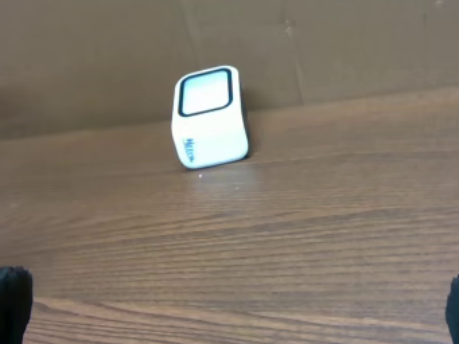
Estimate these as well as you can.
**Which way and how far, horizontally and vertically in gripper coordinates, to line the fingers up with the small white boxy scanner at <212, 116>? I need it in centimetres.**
left by 3.9cm; down by 13.4cm

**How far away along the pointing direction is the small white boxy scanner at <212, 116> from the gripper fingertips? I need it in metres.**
0.421m

